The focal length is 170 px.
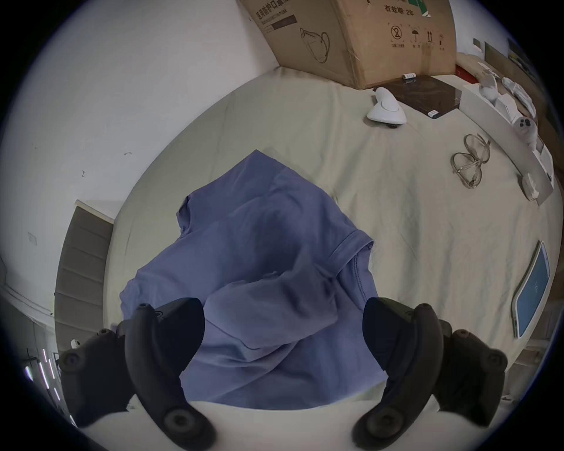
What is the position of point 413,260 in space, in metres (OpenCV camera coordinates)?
(0.135, 0.035, 0.134)

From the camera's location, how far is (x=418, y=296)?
0.389ft

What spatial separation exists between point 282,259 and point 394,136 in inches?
9.76

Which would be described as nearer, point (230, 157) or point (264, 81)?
point (230, 157)

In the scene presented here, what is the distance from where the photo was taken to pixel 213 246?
234 millimetres

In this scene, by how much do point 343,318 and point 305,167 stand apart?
205mm

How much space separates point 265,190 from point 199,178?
0.212 meters

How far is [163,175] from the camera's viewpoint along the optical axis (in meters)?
0.496

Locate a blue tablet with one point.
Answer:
(533, 290)

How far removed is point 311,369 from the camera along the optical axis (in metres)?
0.128

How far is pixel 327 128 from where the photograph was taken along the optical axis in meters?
0.249

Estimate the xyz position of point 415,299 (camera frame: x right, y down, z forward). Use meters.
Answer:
(0.132, 0.073, 0.119)

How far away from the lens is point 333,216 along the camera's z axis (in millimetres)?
180

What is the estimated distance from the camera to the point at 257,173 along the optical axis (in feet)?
0.811

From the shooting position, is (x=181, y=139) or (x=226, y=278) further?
(x=181, y=139)

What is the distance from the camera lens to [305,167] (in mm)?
232

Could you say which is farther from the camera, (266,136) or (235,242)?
(266,136)

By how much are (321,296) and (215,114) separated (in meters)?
0.694
